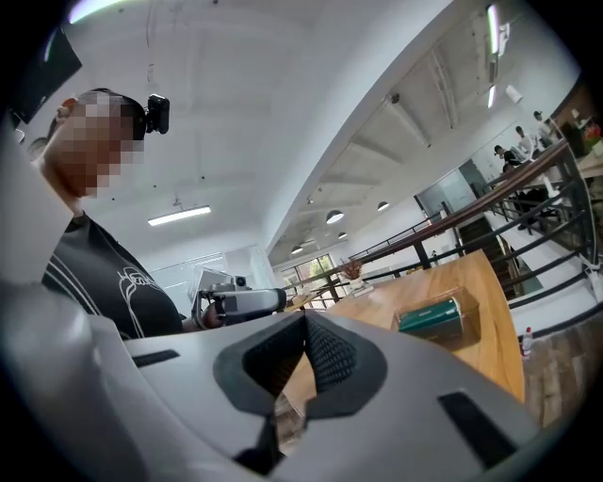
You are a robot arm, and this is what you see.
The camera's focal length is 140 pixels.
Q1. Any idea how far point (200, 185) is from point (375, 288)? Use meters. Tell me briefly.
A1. Point (200, 185) and point (375, 288) are 4.23 metres apart.

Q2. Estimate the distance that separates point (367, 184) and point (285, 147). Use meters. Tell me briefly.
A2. Taking depth into account, point (367, 184) and point (285, 147) are 4.87 metres apart.

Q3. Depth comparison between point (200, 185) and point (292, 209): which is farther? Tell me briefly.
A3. Between point (292, 209) and point (200, 185), the one that lies farther from the camera is point (200, 185).

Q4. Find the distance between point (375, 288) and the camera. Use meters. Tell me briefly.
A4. The range from the camera to point (375, 288) is 1.05 metres.

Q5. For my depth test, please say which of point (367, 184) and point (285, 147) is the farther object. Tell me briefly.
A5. Of point (367, 184) and point (285, 147), the camera is farther from point (367, 184).

